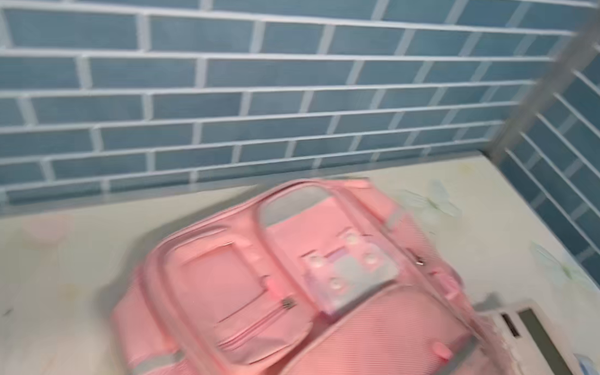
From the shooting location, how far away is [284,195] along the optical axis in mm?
494

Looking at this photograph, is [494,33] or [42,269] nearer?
[42,269]

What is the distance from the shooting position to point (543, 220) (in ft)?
2.540

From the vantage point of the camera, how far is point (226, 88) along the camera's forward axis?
18.83 inches

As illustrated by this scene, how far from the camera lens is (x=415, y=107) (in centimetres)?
66.0

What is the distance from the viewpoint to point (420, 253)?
505 millimetres

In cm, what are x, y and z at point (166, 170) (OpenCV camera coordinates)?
(-19.6, -1.9, 52.4)

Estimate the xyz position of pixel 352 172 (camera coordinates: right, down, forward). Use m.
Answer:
(0.087, -0.016, 0.656)

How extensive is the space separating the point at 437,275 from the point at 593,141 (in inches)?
17.31

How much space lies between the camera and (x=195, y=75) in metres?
0.448

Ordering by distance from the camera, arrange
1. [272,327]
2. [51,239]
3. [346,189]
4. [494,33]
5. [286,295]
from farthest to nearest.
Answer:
1. [494,33]
2. [346,189]
3. [51,239]
4. [286,295]
5. [272,327]

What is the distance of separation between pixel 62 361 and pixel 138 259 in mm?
135

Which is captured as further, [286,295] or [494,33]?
[494,33]

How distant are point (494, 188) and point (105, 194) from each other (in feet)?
2.267

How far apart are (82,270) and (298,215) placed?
0.880 ft

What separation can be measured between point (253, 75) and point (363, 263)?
258 millimetres

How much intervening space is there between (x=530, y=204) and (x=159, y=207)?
0.728 metres

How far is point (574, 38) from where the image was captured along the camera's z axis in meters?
0.709

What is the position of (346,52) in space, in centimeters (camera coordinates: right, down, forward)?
(5.7, -15.8, 52.2)

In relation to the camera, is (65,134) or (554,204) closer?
(65,134)

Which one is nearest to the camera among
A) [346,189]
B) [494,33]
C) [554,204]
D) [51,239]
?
[51,239]

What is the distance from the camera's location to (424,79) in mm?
622

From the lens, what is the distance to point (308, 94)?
541 mm
